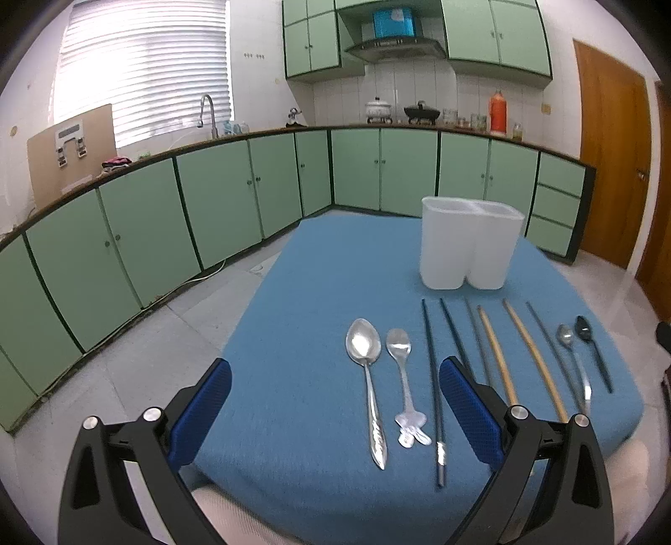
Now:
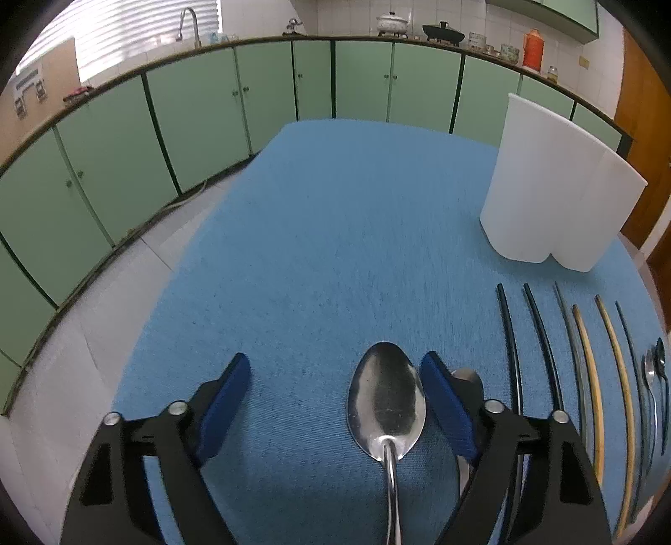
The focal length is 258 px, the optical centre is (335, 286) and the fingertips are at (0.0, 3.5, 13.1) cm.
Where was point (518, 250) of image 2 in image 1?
[440, 282]
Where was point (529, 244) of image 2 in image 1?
[445, 278]
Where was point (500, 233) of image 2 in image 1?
[428, 275]
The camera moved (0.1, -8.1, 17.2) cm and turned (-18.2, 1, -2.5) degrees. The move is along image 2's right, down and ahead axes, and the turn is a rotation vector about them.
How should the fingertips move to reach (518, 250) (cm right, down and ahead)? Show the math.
Match in image 1: (440, 282)
Lens distortion: too large to triangulate
Estimated depth ≈ 16.5 cm
Right of the camera ≈ 14.5 cm
Down from the camera ≈ -2.8 cm
From the fingertips = (right, down, depth) - fingertips = (14.5, -2.8, 16.5) - (0.0, 3.5, 13.1) = (14.5, -6.3, 3.4) cm
Between the fingers? no
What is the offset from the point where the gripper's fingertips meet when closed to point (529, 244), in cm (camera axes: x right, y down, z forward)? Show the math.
Match in image 1: (445, 278)
Lens distortion: too large to triangulate
Estimated depth ≈ 15.8 cm
Right of the camera ≈ 15.2 cm
Down from the camera ≈ -3.3 cm
From the fingertips = (right, down, depth) - fingertips = (15.2, -3.3, 15.8) - (0.0, 3.5, 13.1) = (15.2, -6.8, 2.7) cm
Between the fingers? no
